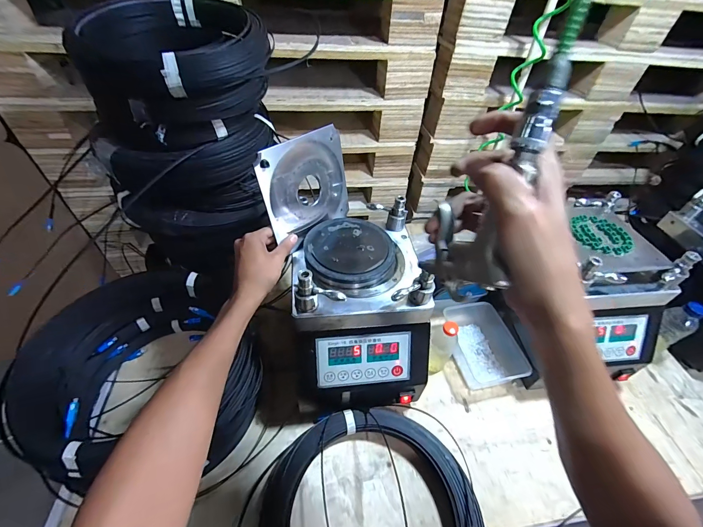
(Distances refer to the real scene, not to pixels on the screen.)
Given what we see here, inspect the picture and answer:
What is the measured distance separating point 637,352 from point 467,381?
30.6 centimetres

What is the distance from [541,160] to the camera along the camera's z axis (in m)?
0.214

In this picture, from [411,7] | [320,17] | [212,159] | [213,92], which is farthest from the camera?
[320,17]

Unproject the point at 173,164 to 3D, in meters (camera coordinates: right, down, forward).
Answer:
(-0.298, -0.166, 0.519)

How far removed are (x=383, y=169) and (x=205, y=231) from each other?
23.23 inches

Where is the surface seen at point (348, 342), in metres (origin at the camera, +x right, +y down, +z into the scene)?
(-0.004, 0.124, 0.488)

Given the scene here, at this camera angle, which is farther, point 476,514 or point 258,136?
point 258,136

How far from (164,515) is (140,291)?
0.447 meters

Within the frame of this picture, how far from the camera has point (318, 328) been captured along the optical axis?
464 mm

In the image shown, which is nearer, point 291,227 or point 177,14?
point 291,227

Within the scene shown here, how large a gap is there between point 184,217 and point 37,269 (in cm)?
61.5

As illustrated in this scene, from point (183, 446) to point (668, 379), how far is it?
93.3 cm

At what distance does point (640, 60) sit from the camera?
0.844 metres

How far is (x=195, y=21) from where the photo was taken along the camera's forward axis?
625 millimetres

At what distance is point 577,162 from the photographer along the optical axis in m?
1.021

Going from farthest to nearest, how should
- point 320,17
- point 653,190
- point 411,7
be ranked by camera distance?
point 653,190, point 320,17, point 411,7

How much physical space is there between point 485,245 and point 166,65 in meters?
0.492

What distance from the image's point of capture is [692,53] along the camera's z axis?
837 mm

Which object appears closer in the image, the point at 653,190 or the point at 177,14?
the point at 177,14

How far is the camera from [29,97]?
710 mm

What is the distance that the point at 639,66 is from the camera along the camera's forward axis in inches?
32.89

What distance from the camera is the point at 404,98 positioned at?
0.831 meters

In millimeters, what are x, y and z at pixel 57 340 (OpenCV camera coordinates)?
(-435, 115, 458)
